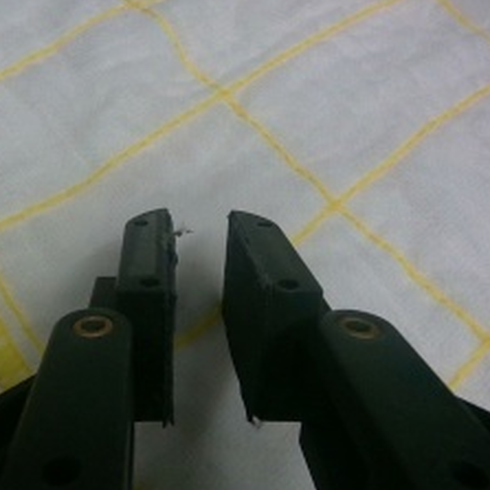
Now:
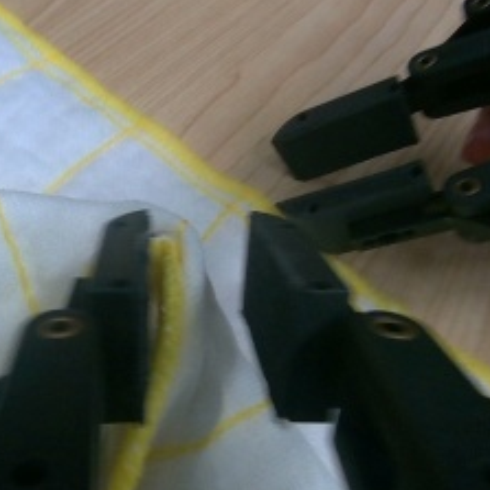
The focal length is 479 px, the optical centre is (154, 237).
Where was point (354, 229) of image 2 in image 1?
moved
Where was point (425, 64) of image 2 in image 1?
moved
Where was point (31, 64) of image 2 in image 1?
out of view
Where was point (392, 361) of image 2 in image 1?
on the gripper
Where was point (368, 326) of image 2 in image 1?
on the gripper
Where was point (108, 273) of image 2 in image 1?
on the gripper
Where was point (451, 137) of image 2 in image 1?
out of view
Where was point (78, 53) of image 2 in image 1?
out of view
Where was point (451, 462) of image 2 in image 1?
on the gripper
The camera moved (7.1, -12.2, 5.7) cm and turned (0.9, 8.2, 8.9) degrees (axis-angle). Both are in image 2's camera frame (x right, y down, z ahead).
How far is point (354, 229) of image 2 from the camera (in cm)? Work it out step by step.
Same point in image 1: it moved, so can't triangulate
Depth by eye ~ 13.2 cm
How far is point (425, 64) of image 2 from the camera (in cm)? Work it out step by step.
Same point in image 1: it moved, so can't triangulate
Depth by eye ~ 14.0 cm
